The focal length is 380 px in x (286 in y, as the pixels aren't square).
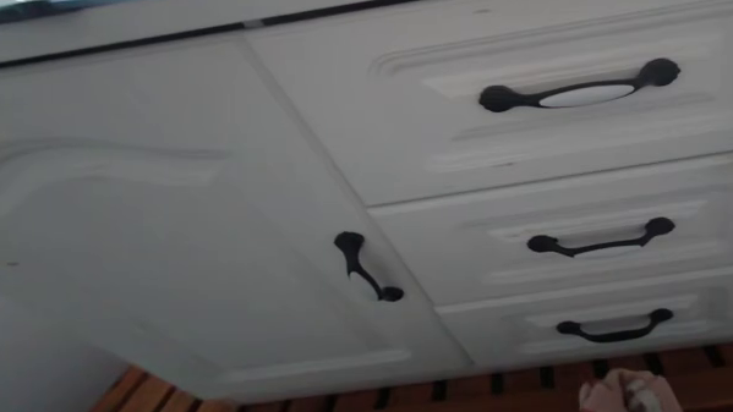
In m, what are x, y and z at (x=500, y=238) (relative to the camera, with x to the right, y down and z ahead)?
(0.125, 0.046, 0.373)

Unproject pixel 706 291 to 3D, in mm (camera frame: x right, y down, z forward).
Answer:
(386, 150, 392)

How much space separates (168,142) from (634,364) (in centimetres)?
70.1

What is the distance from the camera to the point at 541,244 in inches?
13.92

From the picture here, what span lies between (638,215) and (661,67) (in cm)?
19.6

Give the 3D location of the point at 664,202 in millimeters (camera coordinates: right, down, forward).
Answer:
(256, 8, 288)

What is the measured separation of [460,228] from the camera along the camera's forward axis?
0.37 m

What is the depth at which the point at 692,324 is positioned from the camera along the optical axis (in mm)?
455

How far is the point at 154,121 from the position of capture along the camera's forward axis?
335 mm

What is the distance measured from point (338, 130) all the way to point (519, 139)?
0.446 ft

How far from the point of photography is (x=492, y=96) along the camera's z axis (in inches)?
9.15

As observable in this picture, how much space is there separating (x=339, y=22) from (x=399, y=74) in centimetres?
5.4

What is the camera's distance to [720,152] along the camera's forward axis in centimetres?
23.0

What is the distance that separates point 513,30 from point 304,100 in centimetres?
15.8

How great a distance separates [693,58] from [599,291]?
0.36m

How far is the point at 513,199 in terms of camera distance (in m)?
0.33

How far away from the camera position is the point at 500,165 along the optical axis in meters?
0.29

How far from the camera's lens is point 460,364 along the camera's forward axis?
2.029ft
